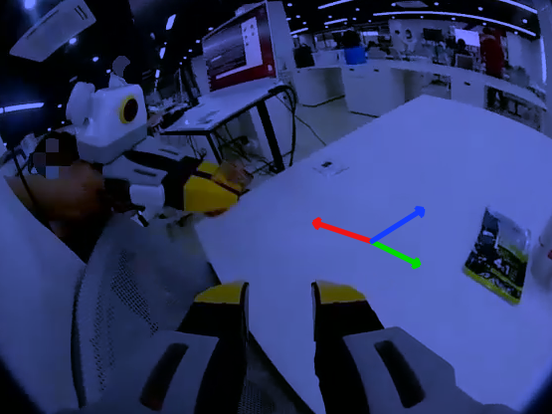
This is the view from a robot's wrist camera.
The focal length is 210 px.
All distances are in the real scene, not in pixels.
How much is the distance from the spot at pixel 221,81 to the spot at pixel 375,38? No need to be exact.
about 240 inches

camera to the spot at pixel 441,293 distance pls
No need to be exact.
about 7 inches

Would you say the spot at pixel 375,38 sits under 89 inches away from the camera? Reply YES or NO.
NO

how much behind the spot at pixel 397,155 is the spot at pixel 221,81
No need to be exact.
about 7 inches

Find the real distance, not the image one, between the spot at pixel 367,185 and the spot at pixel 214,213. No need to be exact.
about 12 inches

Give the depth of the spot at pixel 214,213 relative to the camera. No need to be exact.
about 7 inches

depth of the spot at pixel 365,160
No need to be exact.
about 18 inches

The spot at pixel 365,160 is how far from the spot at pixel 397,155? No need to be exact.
about 3 inches

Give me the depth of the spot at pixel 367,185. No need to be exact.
about 15 inches

